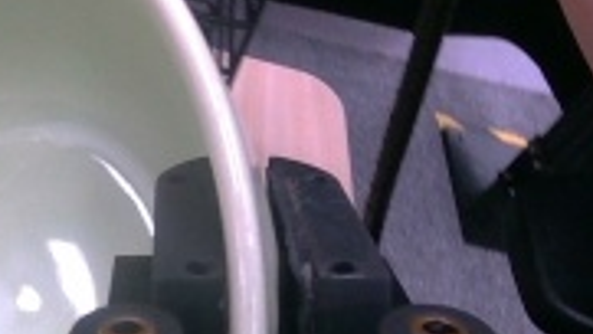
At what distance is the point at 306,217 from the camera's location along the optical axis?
0.090 meters

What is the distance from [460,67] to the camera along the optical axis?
1.712 m

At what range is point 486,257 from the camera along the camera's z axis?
132.5 centimetres

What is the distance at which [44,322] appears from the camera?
0.537 ft

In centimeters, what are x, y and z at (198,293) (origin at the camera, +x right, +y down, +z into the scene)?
(-1.1, 1.4, 7.6)

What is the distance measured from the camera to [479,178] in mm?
1435

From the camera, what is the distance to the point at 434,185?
1396 mm

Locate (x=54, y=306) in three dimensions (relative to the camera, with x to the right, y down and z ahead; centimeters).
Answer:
(-5.9, 3.4, 16.5)

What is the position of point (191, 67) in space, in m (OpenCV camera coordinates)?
(-0.013, -0.012, 0.084)

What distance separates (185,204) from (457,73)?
164.9 centimetres

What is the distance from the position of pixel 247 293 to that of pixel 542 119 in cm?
166.9

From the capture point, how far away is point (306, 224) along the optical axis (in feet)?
0.288

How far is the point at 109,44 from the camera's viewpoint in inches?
5.43

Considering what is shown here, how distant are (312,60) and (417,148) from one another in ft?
0.892

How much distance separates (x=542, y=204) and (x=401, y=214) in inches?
38.12

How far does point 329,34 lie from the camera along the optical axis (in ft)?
5.076
